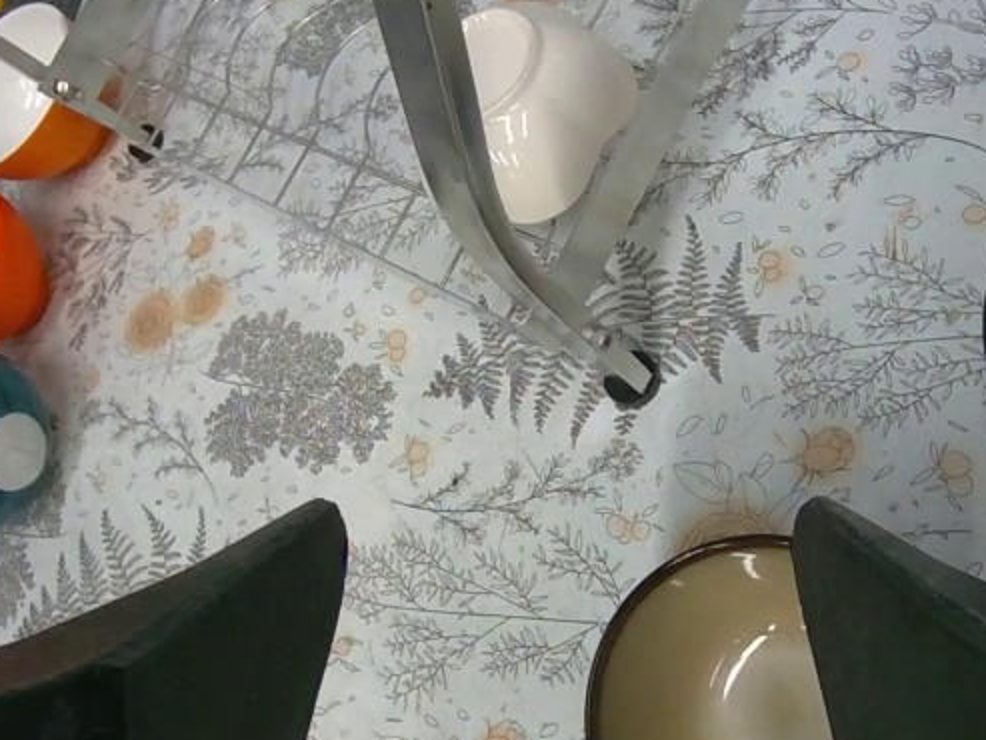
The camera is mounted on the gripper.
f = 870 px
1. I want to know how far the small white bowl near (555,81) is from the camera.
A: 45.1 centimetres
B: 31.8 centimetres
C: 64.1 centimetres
B
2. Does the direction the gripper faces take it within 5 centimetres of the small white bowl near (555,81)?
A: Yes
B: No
A
